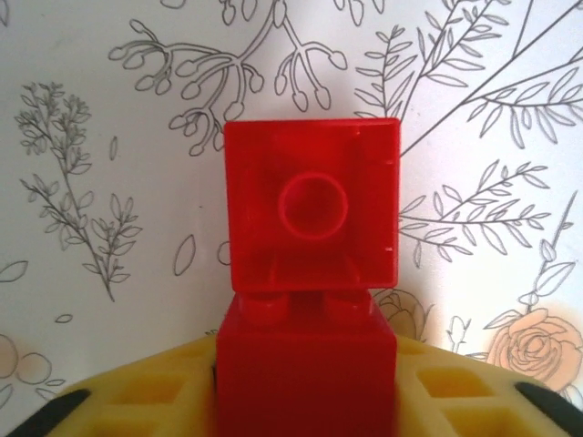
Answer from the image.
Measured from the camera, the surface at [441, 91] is 3.3 inches away.
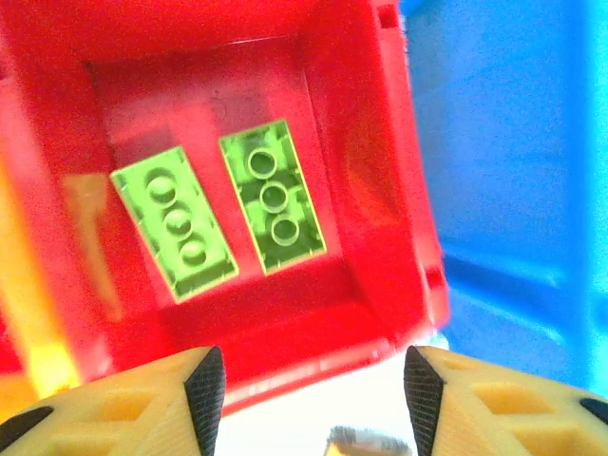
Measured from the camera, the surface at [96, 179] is 5.4 inches away.
